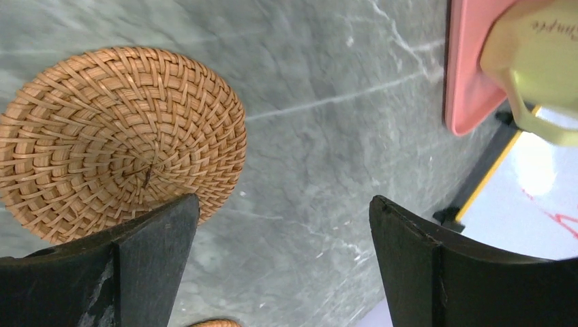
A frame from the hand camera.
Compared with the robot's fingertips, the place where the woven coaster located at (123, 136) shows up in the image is higher.
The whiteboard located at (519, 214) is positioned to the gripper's right.
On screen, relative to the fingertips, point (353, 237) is lower.
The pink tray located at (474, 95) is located 0.24 metres from the end effector's fingertips.
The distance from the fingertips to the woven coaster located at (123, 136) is 0.08 metres.
